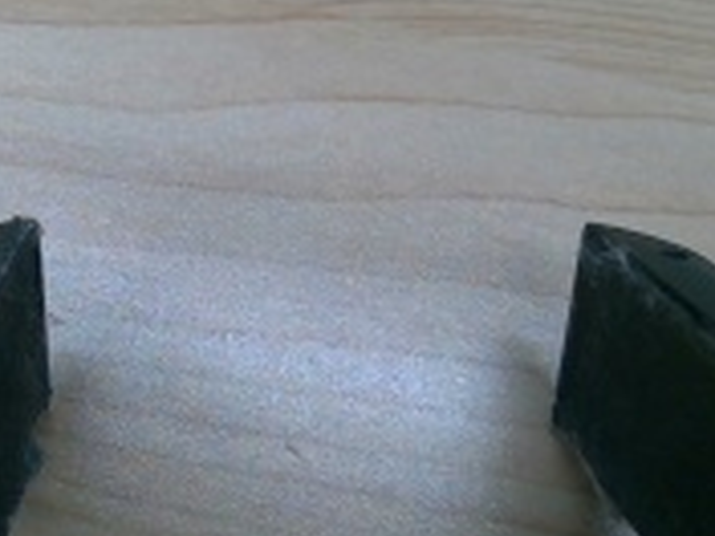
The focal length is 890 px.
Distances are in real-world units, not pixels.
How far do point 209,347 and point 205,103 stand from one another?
0.04 m

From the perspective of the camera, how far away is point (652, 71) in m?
0.14

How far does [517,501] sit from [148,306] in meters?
0.05

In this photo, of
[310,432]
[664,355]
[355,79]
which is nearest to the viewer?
[664,355]

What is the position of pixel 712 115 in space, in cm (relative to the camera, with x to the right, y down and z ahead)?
(5.2, -2.3, 14.0)

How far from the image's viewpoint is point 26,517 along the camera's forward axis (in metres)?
0.10

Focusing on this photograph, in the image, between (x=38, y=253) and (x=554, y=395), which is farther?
(x=554, y=395)

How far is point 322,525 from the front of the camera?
0.348ft

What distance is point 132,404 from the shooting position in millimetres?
108

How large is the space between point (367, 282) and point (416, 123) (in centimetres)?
2.7

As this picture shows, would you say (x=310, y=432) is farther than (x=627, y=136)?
No

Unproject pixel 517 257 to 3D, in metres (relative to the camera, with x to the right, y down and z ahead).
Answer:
(0.021, -0.001, 0.125)

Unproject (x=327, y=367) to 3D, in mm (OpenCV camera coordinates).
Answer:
(-4, 13, 114)

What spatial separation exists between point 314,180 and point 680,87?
0.06 meters

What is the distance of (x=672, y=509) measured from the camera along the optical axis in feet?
0.26

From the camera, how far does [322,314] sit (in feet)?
0.38

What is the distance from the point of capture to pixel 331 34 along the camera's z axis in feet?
0.45

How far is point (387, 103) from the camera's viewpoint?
133mm

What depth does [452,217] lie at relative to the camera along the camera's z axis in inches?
4.96

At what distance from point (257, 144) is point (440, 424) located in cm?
4.7

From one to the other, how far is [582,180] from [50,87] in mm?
79

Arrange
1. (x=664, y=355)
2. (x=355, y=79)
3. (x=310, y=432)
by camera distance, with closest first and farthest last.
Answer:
(x=664, y=355) → (x=310, y=432) → (x=355, y=79)

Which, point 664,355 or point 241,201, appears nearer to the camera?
point 664,355
